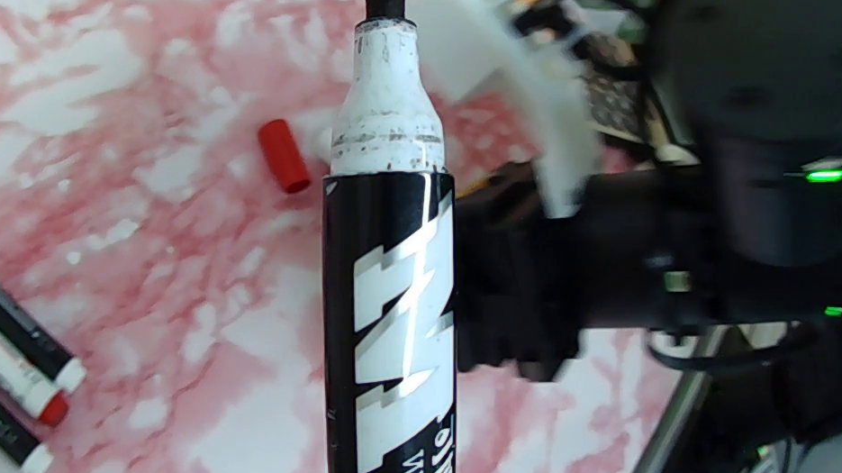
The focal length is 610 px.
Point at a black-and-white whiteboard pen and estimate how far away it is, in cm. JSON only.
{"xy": [391, 368], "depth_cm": 6.2}
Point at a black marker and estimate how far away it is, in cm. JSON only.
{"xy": [14, 439], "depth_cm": 17.8}
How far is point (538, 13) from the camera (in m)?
0.20
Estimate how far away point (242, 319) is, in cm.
26.8
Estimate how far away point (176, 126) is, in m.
0.30
